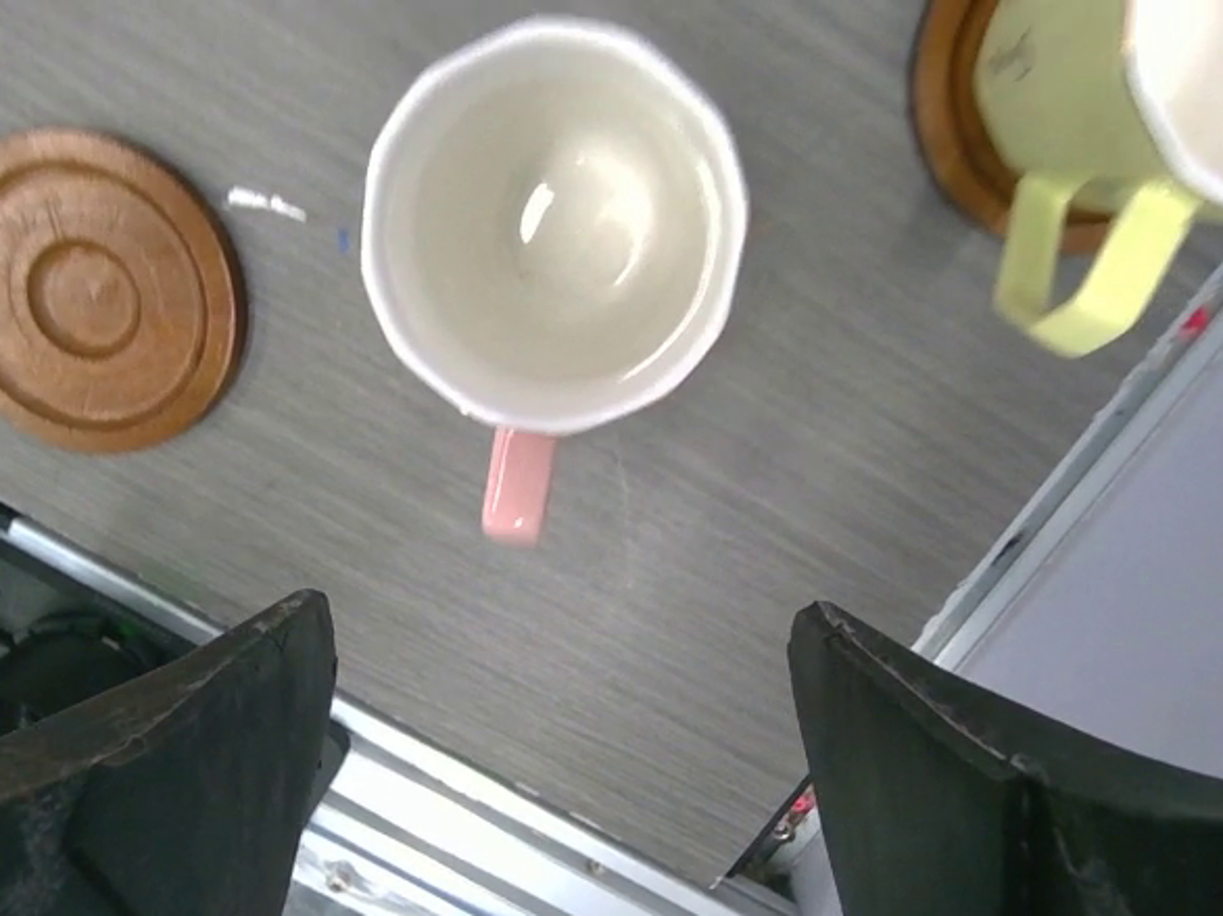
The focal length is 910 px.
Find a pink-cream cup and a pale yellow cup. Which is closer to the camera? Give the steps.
Pink-cream cup: pixel (554, 228), depth ≈ 29.6 cm
Pale yellow cup: pixel (1176, 109), depth ≈ 18.1 cm
Compare the depths: 18.1 < 29.6
Closer: pale yellow cup
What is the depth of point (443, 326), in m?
0.205
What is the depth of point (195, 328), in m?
0.310
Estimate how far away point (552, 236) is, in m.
0.297
